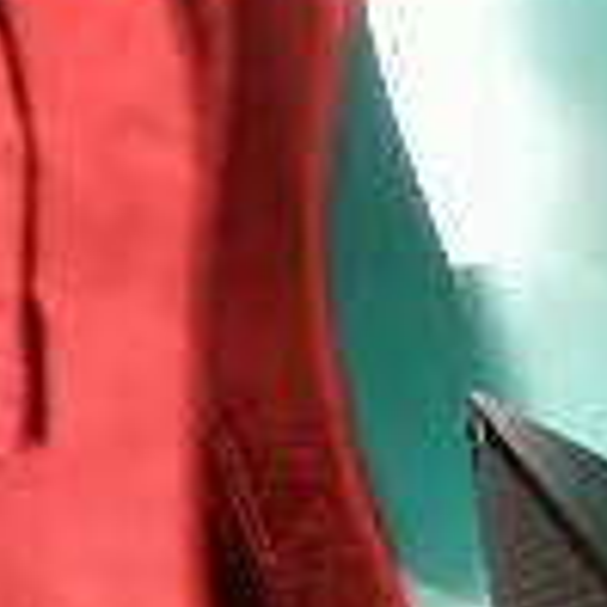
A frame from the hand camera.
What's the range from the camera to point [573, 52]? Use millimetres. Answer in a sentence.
The distance between the lens and point [573, 52] is 212 mm.

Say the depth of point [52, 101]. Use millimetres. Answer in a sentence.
The camera is separated from point [52, 101] by 230 mm.

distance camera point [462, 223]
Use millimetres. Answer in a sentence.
The z-distance from the camera to point [462, 223] is 231 mm.

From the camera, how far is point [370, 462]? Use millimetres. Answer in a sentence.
Along the camera's viewing axis, point [370, 462] is 258 mm out.

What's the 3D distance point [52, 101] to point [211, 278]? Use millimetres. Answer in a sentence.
The real-world distance between point [52, 101] and point [211, 278] is approximately 40 mm.

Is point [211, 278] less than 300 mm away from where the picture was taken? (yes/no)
Yes

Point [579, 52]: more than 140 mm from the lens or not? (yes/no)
Yes

